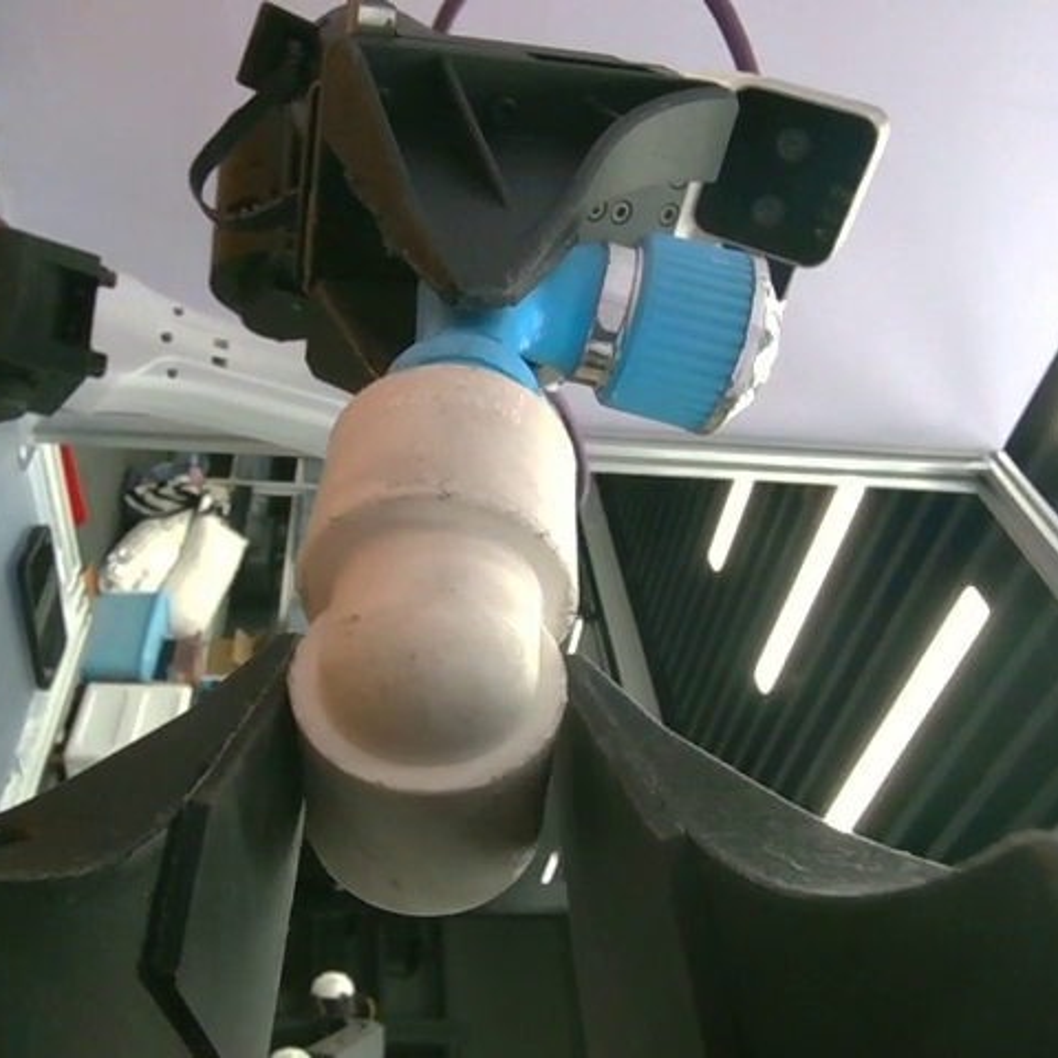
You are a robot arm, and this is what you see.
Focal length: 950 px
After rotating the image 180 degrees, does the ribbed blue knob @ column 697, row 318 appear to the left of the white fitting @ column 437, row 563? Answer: yes
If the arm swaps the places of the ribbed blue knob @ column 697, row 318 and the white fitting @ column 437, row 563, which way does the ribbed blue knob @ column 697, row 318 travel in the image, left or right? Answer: left
